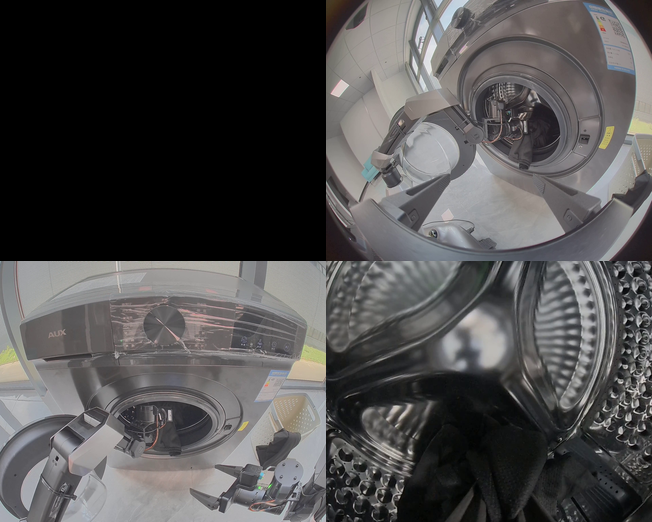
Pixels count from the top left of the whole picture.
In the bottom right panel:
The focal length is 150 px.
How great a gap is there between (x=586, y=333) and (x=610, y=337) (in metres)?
0.050

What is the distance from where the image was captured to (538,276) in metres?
0.157

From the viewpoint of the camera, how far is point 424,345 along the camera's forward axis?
0.159 meters

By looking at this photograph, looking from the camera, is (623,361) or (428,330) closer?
(428,330)

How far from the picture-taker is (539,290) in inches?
6.58

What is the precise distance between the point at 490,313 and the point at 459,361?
65 mm

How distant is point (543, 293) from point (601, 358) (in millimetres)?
168

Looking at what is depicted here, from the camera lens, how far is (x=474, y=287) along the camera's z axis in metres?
0.143

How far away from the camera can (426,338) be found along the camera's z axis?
15.7cm

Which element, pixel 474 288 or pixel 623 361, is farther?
pixel 623 361

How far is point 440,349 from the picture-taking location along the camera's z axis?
0.535 feet

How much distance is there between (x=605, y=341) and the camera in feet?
0.725

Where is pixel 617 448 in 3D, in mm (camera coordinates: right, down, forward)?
(224, 96, 195)

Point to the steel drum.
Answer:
(651,325)

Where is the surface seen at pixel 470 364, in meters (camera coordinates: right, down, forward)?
(-0.021, -0.032, 0.172)

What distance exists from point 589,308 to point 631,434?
8.97 inches

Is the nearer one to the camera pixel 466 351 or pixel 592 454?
pixel 466 351

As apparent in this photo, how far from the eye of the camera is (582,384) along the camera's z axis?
25.8cm

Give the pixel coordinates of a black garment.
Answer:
(511, 463)
